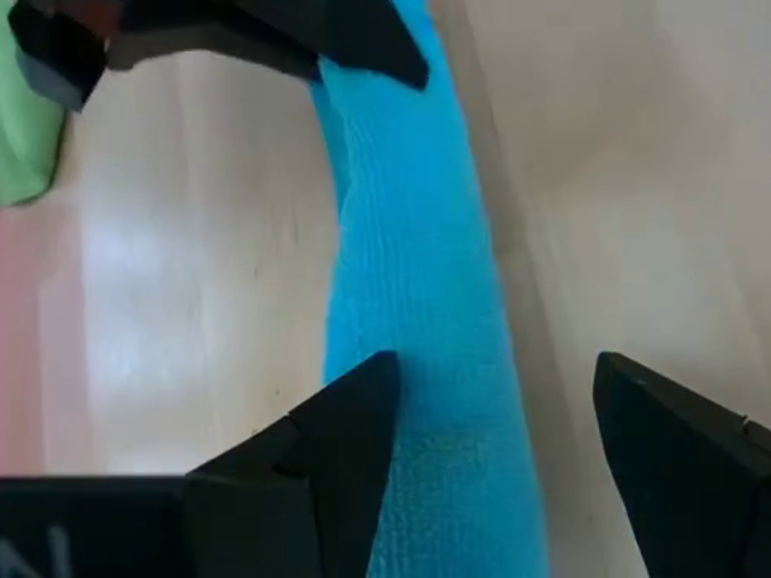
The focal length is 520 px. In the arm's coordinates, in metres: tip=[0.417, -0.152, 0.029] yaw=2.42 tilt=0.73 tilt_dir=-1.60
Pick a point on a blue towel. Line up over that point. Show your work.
Blue towel: at (415, 291)
Spot straight below the gripper: (516, 385)
Offset right in the image ≈ -0.020 m
Offset up in the image ≈ 0.023 m
Image right, in the arm's axes = (cos(yaw), sin(yaw)) = (cos(2.42), sin(2.42)) = (-0.751, 0.661)
Image up, in the arm's axes = (-sin(yaw), cos(yaw)) = (-0.661, -0.751)
Move = offset right × image right + offset up × image up = -0.020 × (-0.751, 0.661) + 0.023 × (-0.661, -0.751) = (0.000, -0.030) m
Target = tip + move = (0.417, -0.152) + (0.000, -0.030) = (0.417, -0.182) m
Distance to move = √(0.000² + (-0.030)²) = 0.030 m
Lined up to begin with (within 0.02 m)? 0.030 ≥ 0.02, so no
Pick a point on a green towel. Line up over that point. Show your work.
Green towel: at (4, 122)
Spot straight below the gripper: (516, 385)
Offset right in the image ≈ -0.300 m
Offset up in the image ≈ 0.147 m
Image right, in the arm's axes = (cos(yaw), sin(yaw)) = (cos(2.42), sin(2.42)) = (-0.751, 0.661)
Image up, in the arm's axes = (-sin(yaw), cos(yaw)) = (-0.661, -0.751)
Move = offset right × image right + offset up × image up = -0.300 × (-0.751, 0.661) + 0.147 × (-0.661, -0.751) = (0.128, -0.309) m
Target = tip + move = (0.417, -0.152) + (0.128, -0.309) = (0.545, -0.461) m
Distance to move = √(0.128² + (-0.309)²) = 0.334 m
Lined up to begin with (within 0.02 m)? 0.334 ≥ 0.02, so no
